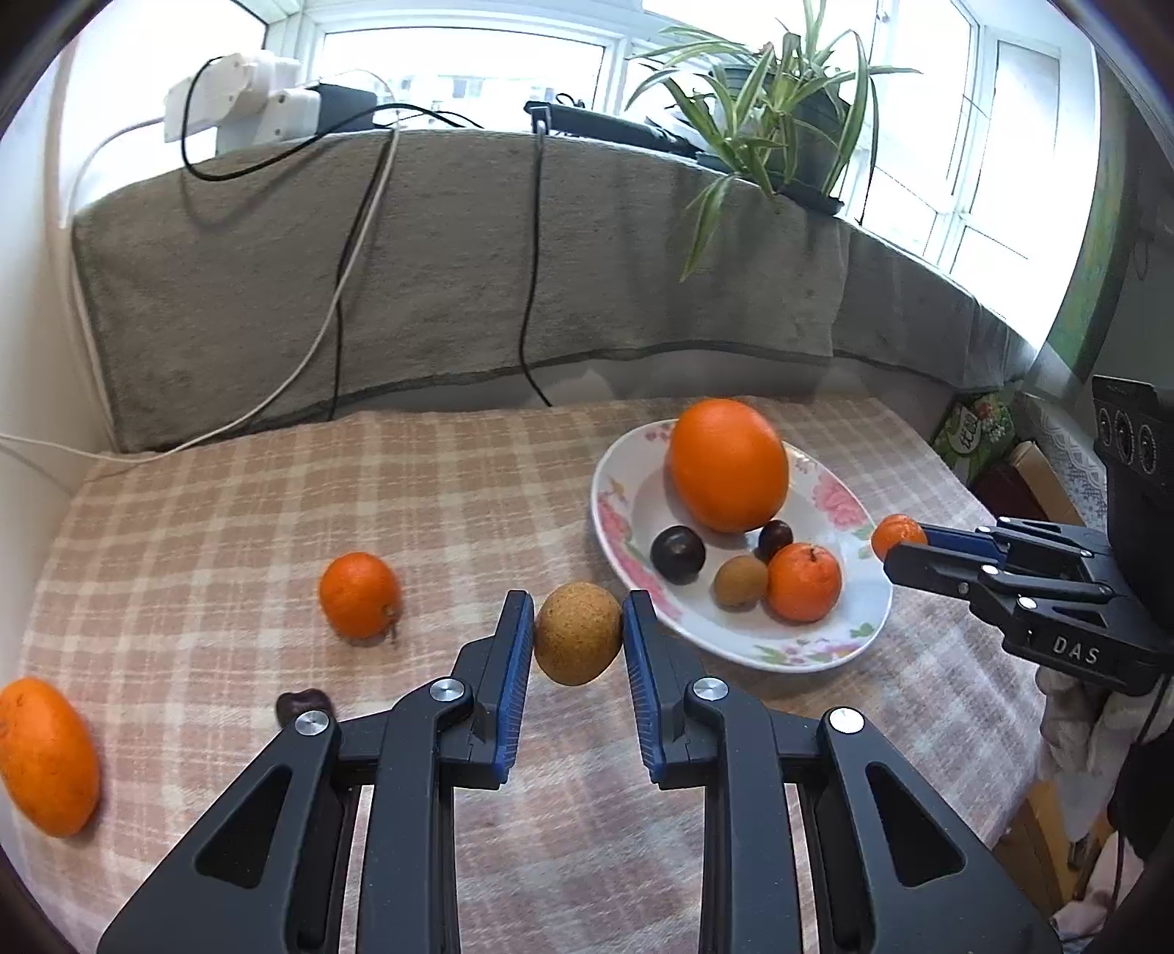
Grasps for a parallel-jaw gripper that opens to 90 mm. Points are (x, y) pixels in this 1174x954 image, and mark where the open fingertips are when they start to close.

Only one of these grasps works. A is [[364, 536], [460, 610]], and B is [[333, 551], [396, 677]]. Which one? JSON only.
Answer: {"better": "B", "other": "slips"}

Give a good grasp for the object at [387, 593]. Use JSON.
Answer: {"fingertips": [[307, 590], [426, 619]]}

